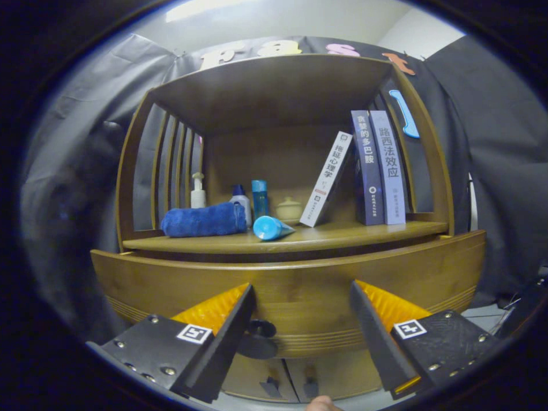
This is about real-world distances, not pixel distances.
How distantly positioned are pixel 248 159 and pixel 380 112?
43.4 centimetres

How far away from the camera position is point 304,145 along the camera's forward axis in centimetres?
59.0

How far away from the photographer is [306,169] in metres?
0.582

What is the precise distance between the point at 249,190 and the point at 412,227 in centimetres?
47.9

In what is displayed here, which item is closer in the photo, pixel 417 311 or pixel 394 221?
pixel 417 311

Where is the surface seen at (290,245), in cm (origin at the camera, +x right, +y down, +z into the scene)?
(1.9, 5.4, 21.5)

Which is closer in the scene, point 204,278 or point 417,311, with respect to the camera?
point 417,311

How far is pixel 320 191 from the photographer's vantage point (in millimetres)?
392

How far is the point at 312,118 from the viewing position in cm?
53.8

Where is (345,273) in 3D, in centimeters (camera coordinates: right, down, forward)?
(5.7, 6.4, 13.8)

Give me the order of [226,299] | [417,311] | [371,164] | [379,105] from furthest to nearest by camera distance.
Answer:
[379,105] → [371,164] → [226,299] → [417,311]

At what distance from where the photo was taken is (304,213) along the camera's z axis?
404mm

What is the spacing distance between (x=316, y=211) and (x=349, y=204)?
8.06 inches

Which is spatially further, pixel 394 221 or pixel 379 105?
pixel 379 105

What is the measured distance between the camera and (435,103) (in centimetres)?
55.7

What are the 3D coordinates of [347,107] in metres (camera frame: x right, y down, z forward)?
(0.202, -0.339, 0.456)

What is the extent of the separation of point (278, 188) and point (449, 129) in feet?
2.971

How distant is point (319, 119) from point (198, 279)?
604 mm

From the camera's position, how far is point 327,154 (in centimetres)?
57.7

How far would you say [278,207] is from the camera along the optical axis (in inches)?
18.66

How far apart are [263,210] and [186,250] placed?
0.964 feet

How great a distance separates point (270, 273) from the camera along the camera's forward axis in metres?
0.145

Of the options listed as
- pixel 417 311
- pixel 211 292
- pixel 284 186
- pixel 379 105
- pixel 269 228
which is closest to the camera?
pixel 417 311
